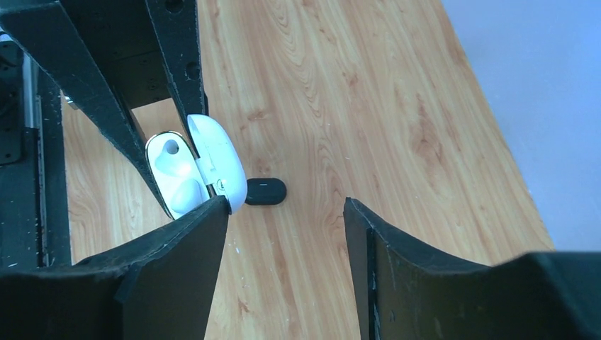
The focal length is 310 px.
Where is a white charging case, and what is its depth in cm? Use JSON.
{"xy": [193, 178], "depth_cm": 14.9}
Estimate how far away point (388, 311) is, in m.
0.077
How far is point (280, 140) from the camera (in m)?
0.484
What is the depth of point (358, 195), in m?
0.473
